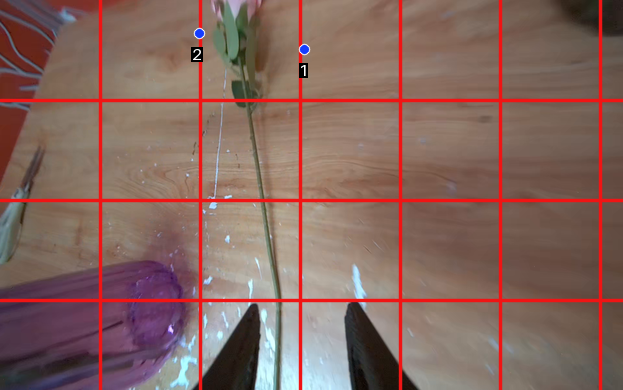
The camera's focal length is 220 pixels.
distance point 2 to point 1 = 0.189m
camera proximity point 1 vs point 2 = point 1
